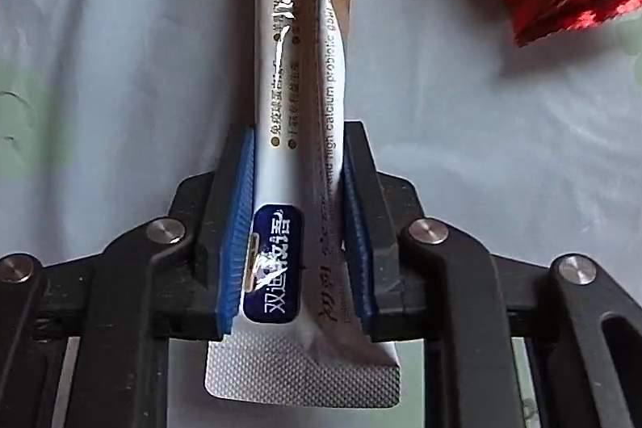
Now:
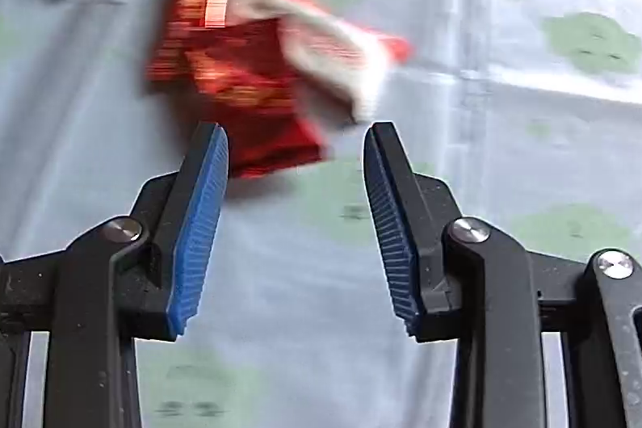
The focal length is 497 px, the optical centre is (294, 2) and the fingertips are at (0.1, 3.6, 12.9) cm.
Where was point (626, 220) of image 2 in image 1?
out of view
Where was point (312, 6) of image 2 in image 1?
out of view
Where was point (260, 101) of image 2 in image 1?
out of view
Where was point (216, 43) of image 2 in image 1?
out of view
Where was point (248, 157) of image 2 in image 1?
out of view
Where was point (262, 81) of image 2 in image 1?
out of view
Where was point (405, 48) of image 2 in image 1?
out of view
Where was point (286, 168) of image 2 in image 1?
[631, 7]
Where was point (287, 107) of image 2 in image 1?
out of view
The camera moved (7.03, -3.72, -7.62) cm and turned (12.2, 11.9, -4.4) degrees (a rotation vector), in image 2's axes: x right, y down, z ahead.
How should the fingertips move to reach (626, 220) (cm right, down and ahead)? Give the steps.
In image 1: out of view, so can't triangulate
Depth by eye ≈ 19.1 cm
Right of the camera ≈ 16.7 cm
Down from the camera ≈ 10.9 cm
Offset = (right, down, depth) - fingertips = (16.7, 10.9, 19.1) - (0.1, 3.6, 12.9) = (16.6, 7.3, 6.2) cm
Between the fingers? no
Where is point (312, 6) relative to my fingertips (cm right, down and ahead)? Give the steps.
In image 1: out of view, so can't triangulate
Depth by eye ≈ 25.1 cm
Right of the camera = (x - centre x) * depth / focal length = (312 - 294) * 25.1 / 497 = 0.9 cm
Down from the camera = (y - centre y) * depth / focal length = (6 - 2) * 25.1 / 497 = 0.2 cm
Offset = (right, down, depth) - fingertips = (0.9, 0.2, 25.1) - (0.1, 3.6, 12.9) = (0.8, -3.4, 12.2) cm
Between the fingers? no
